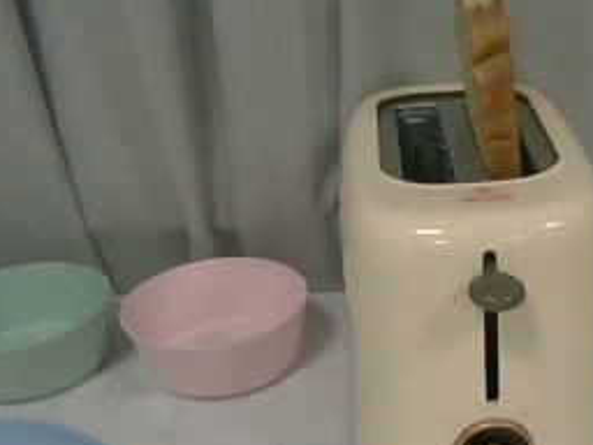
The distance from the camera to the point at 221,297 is 64.8 cm.
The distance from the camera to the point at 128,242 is 68.4 cm.
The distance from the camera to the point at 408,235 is 41.1 cm.
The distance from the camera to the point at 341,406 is 55.2 cm.
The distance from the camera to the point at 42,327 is 66.8 cm.
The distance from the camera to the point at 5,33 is 61.6 cm.
